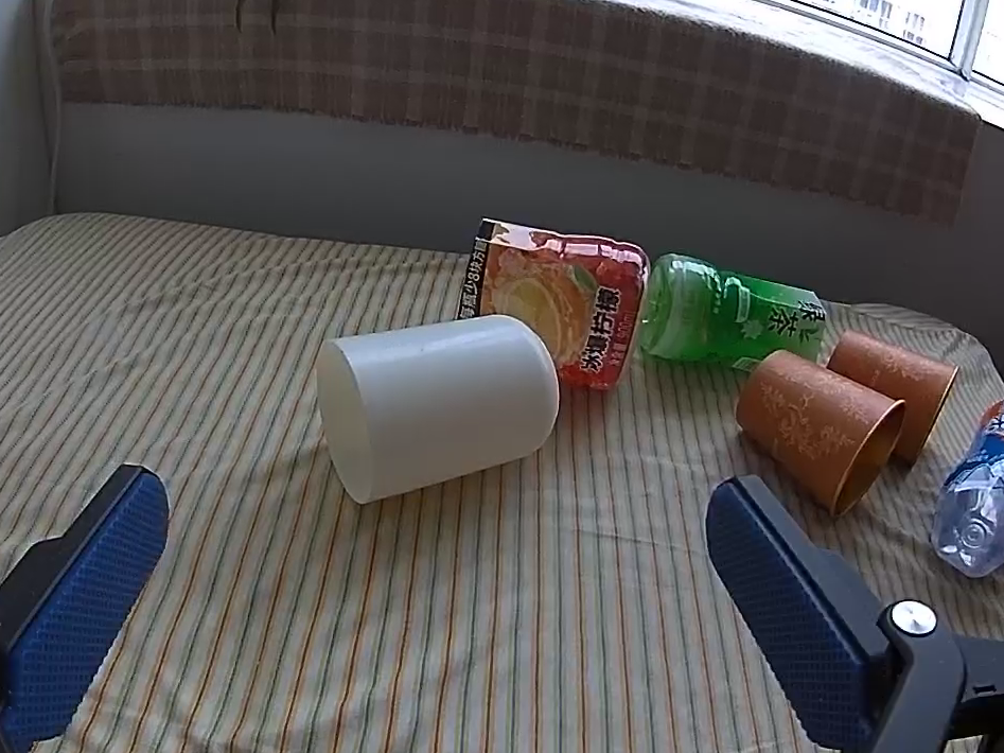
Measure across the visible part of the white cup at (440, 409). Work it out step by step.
True span ≈ 6.8 cm
Endpoints: (426, 325), (453, 477)
Span in pixels = √((453 - 426)² + (477 - 325)²) = 154 px
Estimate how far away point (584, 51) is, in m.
0.501
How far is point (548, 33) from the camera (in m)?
0.495
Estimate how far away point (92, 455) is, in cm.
28.6
